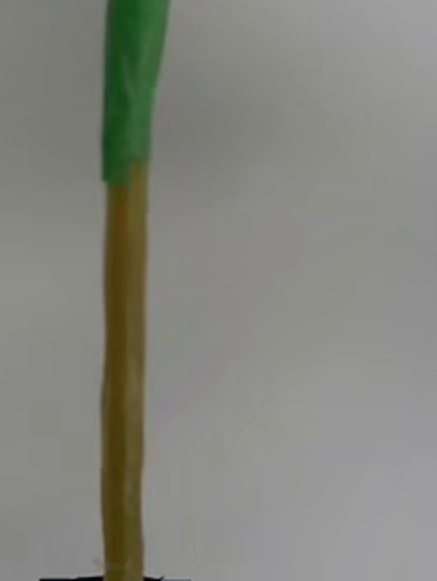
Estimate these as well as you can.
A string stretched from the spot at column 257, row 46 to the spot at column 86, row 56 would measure 0.070 m.
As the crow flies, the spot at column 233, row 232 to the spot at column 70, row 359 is 0.079 m.
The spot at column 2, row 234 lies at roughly 0.253 m from the camera.
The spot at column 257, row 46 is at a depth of 0.292 m.
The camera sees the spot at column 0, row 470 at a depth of 0.268 m.
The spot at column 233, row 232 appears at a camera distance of 0.301 m.
